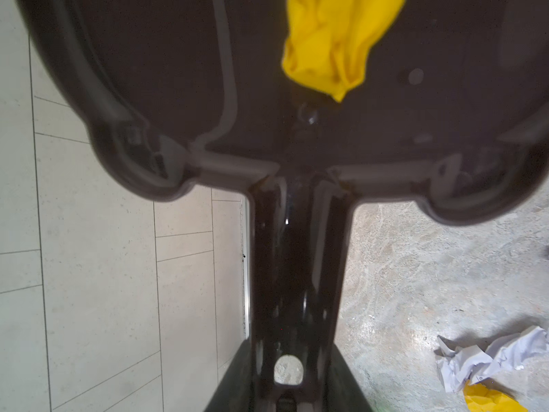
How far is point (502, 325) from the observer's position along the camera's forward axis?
0.906 feet

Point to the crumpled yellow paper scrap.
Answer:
(333, 46)

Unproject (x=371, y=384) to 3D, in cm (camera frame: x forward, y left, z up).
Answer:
(35.5, -15.9, -27.4)

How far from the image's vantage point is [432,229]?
317mm

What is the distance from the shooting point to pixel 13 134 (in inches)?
10.08

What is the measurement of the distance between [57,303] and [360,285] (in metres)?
0.41

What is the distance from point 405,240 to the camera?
33.5 centimetres

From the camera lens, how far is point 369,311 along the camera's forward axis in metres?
0.36

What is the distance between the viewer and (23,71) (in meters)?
0.27

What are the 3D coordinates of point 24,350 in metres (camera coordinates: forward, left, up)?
(0.247, 0.267, -0.144)

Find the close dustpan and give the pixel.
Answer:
(143, 89)

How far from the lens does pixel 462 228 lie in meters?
0.30

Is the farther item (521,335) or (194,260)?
(194,260)

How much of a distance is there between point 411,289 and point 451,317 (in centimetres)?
5.8

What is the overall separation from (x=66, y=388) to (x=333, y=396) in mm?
369

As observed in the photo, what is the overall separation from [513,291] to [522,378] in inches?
3.99

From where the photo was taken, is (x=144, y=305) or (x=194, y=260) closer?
(x=144, y=305)

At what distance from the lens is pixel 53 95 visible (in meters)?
0.28

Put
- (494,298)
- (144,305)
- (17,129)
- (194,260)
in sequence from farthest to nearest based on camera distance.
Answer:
(194,260)
(144,305)
(494,298)
(17,129)
